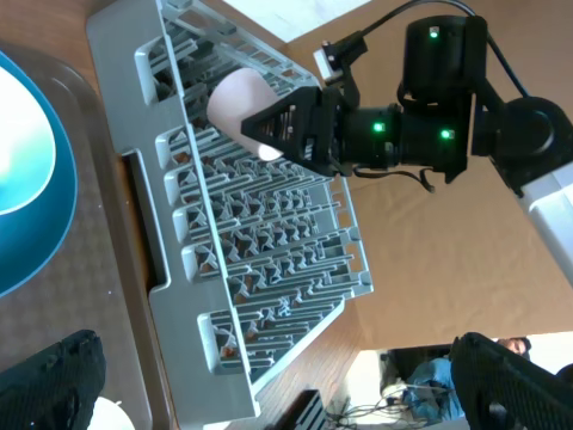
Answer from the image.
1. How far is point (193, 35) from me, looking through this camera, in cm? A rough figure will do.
It's 51 cm away.
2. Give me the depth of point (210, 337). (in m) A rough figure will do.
About 0.40 m.
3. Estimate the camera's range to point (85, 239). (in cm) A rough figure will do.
I'd say 36 cm.
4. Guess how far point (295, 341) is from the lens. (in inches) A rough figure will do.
Close to 24 in.
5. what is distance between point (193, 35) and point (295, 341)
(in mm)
Estimated: 471 mm.
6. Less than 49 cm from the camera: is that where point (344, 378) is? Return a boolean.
False
